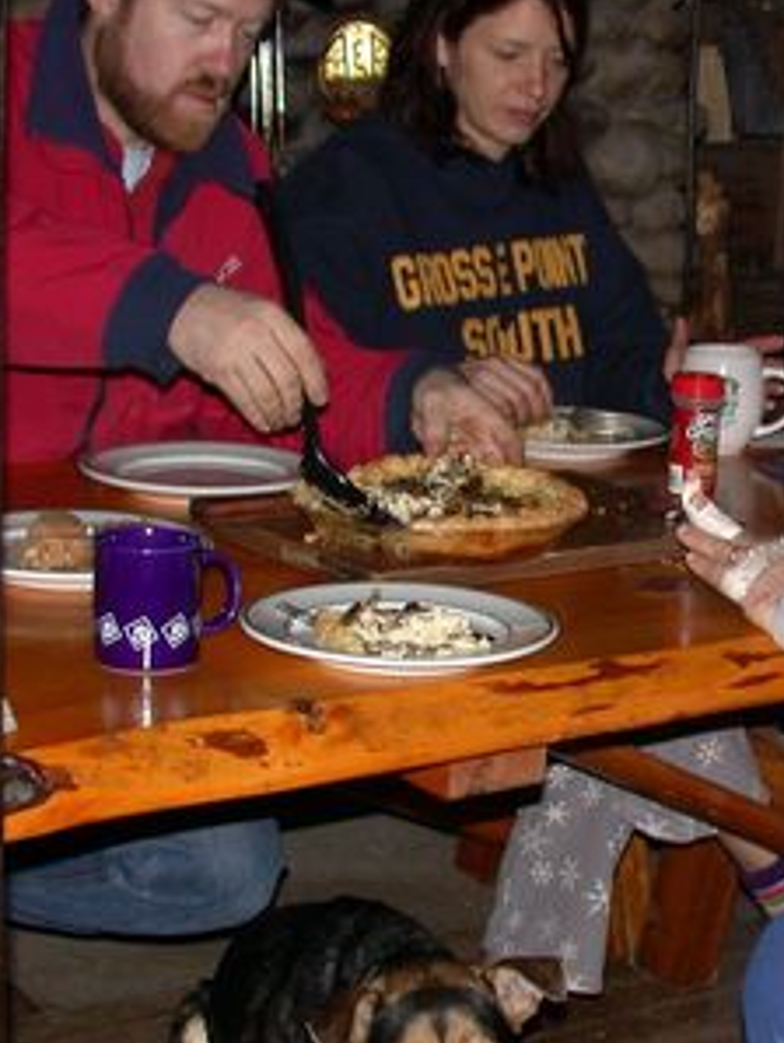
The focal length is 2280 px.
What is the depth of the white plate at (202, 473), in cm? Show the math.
Endpoints: (80, 469), (298, 469)
Real size ~ 26.8 cm
Size in the image = 298 - 80 = 218 px
Distance from the camera = focal length * real size / size in the image = 2280 * 26.8 / 218 = 280.3 cm
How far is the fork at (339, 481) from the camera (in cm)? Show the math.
Endpoints: (304, 407), (390, 526)
Real size ~ 16.5 cm
Size in the image = sqrt((390 - 304)**2 + (526 - 407)**2) = 147 px
Distance from the camera = focal length * real size / size in the image = 2280 * 16.5 / 147 = 255.9 cm
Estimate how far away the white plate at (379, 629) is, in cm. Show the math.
Endpoints: (241, 627), (559, 627)
Real size ~ 30.5 cm
Size in the image = 559 - 241 = 318 px
Distance from the camera = focal length * real size / size in the image = 2280 * 30.5 / 318 = 218.7 cm
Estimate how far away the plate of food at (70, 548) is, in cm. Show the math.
Endpoints: (3, 525), (179, 525)
Real size ~ 17.7 cm
Size in the image = 179 - 3 = 176 px
Distance from the camera = focal length * real size / size in the image = 2280 * 17.7 / 176 = 229.3 cm
